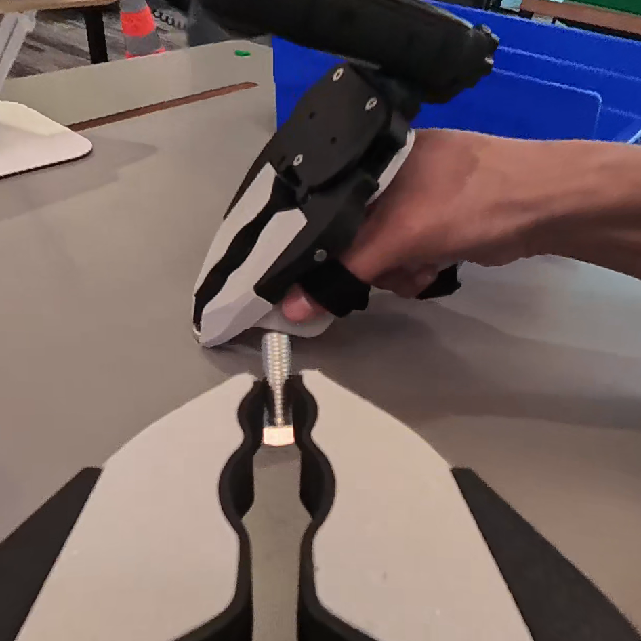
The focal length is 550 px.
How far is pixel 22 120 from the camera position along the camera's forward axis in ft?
1.753

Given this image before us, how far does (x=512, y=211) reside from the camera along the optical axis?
270mm

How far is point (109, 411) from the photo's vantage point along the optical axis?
25.1 centimetres

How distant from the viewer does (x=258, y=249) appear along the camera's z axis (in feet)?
0.895

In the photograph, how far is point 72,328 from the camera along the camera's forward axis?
0.983ft

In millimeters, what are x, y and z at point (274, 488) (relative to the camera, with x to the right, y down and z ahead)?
(-21, 75, 226)

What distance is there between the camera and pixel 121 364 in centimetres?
28.0

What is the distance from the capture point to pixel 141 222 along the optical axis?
40.7 cm

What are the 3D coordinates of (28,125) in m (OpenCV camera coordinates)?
(-0.275, -0.172, 0.526)

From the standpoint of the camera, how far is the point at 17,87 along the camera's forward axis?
0.620m

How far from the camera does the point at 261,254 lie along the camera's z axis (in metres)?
0.269
